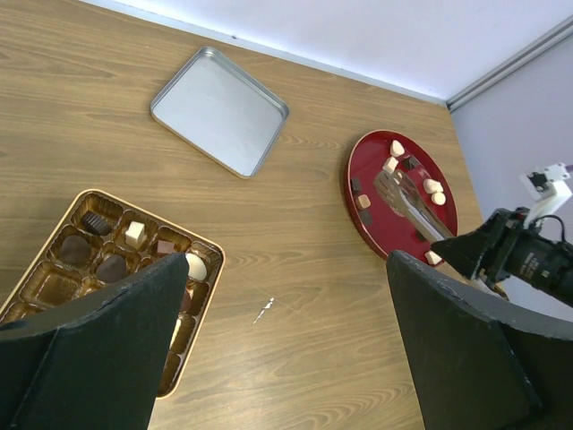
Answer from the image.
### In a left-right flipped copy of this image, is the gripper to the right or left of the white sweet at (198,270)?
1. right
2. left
2

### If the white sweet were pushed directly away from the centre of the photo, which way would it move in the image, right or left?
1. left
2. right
1

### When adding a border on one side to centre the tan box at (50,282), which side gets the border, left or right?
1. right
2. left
2

